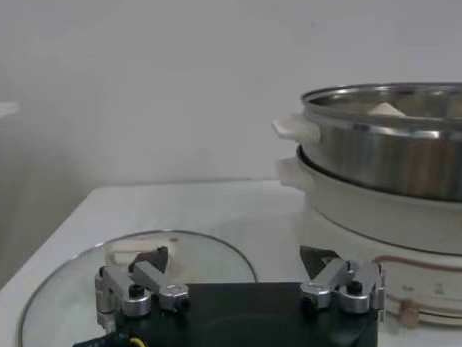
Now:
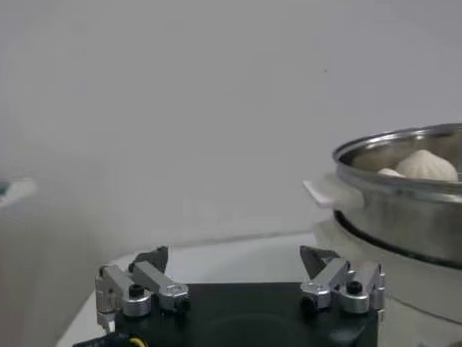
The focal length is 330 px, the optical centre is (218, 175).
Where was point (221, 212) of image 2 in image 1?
[198, 153]
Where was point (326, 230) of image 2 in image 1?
[288, 167]
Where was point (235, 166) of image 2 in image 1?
[215, 110]
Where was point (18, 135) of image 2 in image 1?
[1, 57]
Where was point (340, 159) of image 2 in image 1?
[308, 101]
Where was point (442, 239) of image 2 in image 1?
[378, 168]
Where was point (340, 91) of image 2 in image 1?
[322, 46]
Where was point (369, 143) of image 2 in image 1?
[336, 94]
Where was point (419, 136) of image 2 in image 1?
[382, 92]
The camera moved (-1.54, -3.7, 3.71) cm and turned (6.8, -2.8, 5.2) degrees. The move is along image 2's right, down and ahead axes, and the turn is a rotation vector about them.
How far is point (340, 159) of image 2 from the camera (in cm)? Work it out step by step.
In image 1: (308, 101)
Lens distortion: small
Corrected for the turn = (308, 101) rotated by (-6.8, 2.8, -5.2) degrees = (318, 132)
Shift in y = 132 - 159 = -27 px
Pixels from centre = 132 - 175 = -43 px
Depth = (focal length · move down - pixels from centre · move ahead) / shift = (330 · (-3.7) - (-43) · 3.71) / (-27) = (-1221 - (-159.53)) / (-27) = -1061.47 / (-27) = 39.3 cm
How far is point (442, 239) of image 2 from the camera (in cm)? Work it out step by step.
In image 1: (378, 168)
Lens distortion: small
Corrected for the turn = (378, 168) rotated by (-6.8, 2.8, -5.2) degrees = (399, 192)
Shift in y = 192 - 239 = -47 px
Pixels from centre = 192 - 175 = 17 px
Depth = (focal length · move down - pixels from centre · move ahead) / shift = (330 · (-3.7) - 17 · 3.71) / (-47) = (-1221 - 63.07) / (-47) = -1284.07 / (-47) = 27.3 cm
